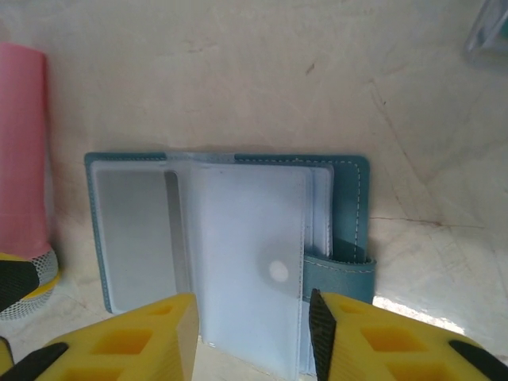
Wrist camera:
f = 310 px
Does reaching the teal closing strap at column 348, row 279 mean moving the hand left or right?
Right
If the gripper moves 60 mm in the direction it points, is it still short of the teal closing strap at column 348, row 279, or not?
No
